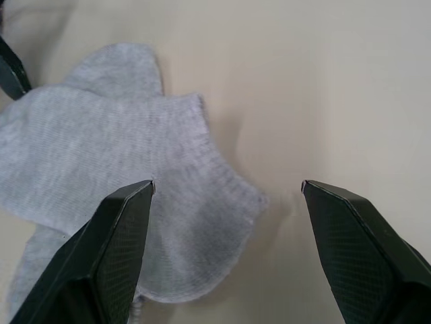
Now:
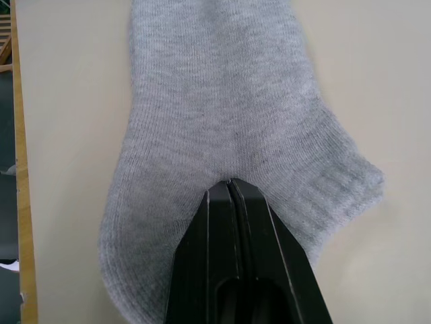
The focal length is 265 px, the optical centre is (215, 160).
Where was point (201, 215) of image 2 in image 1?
on the gripper
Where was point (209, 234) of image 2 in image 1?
on the gripper
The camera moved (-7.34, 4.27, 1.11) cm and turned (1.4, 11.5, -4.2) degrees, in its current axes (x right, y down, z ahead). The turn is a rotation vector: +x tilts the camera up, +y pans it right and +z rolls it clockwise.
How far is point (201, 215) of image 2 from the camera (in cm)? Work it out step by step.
Match in image 1: it moves with the camera, so can't triangulate
Depth ≈ 6.9 cm
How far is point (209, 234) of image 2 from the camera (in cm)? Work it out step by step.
Match in image 1: it moves with the camera, so can't triangulate
Depth ≈ 6.3 cm
